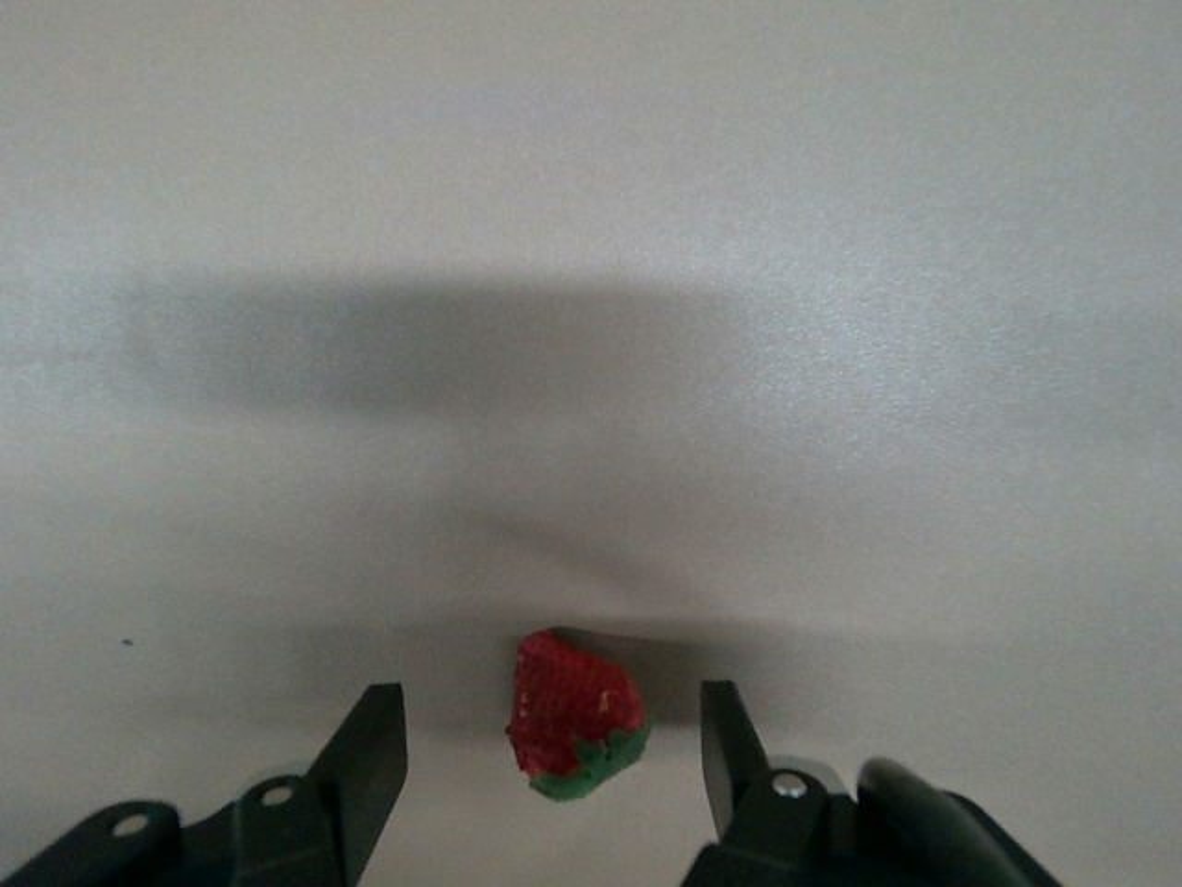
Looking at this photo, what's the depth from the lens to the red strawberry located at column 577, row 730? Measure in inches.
6.1 in

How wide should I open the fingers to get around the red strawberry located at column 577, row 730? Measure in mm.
31 mm

